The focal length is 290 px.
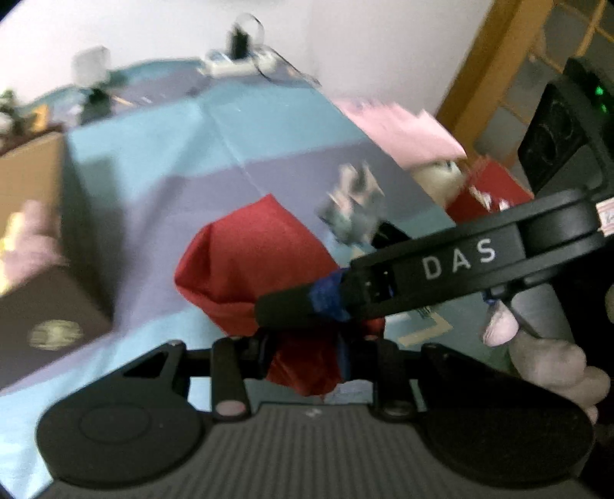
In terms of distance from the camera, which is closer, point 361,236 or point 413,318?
point 413,318

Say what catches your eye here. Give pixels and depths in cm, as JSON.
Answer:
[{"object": "crumpled patterned cloth", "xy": [353, 207], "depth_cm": 29.7}, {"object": "red box", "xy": [487, 192], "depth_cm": 65.2}, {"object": "red cloth", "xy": [250, 261], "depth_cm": 14.4}]

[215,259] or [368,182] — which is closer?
[215,259]

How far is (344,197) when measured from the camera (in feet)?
1.010

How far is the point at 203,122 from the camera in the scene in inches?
15.59

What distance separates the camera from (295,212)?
336mm

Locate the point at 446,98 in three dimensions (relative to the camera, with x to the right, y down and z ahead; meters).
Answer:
(0.666, -0.805, 1.200)

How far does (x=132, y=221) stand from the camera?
26.9cm

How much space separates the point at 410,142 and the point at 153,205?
24.32 inches

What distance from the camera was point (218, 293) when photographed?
5.79 inches

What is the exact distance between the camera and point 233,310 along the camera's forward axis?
146mm

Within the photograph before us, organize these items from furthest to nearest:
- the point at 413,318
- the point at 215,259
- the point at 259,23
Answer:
the point at 259,23 > the point at 413,318 > the point at 215,259

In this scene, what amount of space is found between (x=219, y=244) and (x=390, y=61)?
1.052 meters

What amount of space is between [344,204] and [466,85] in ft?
4.460

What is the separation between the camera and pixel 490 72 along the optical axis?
0.993 m

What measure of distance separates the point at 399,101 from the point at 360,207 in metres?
1.045

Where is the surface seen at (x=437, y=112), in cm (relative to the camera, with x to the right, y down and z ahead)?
(63.8, -75.3, 128.5)

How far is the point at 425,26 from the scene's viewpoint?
75.8cm
